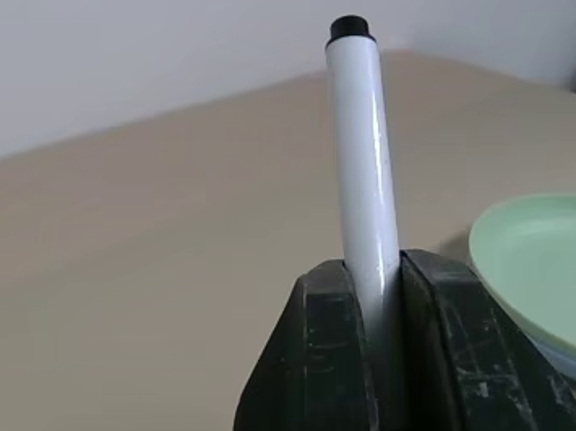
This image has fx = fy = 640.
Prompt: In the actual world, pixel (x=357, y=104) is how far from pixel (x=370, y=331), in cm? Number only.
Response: 3.8

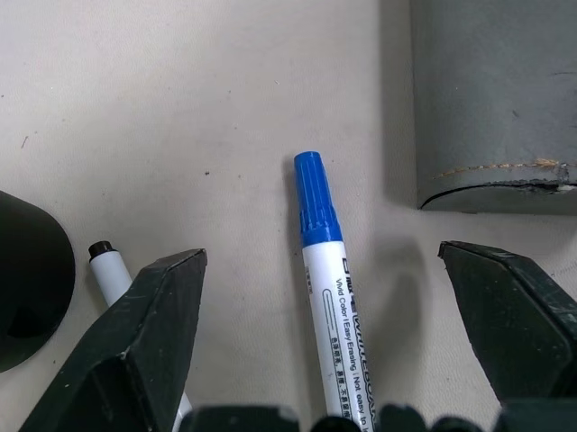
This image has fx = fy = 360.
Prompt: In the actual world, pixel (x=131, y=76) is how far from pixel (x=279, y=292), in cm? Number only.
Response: 10.8

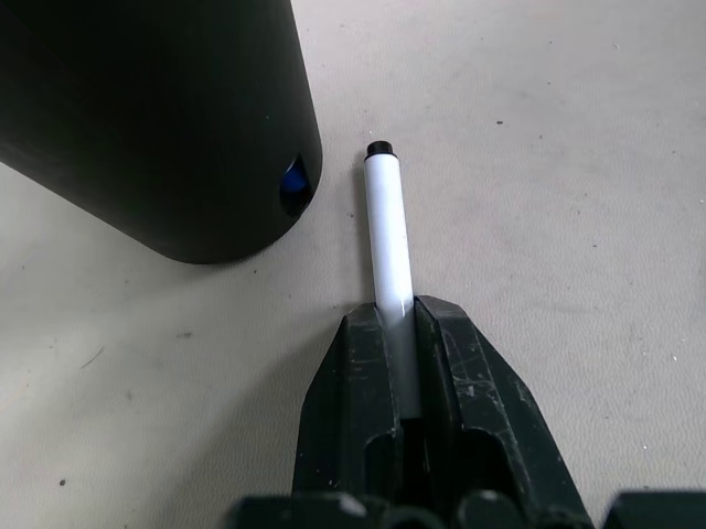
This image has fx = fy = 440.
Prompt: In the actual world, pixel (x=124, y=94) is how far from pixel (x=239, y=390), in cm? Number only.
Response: 6.6

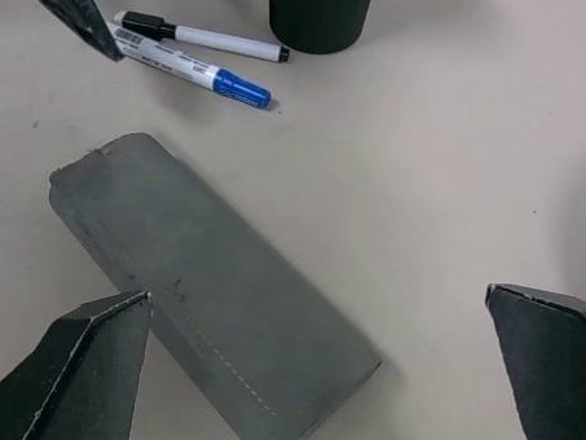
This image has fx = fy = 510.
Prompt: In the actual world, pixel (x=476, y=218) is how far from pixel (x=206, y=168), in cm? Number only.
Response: 12.9

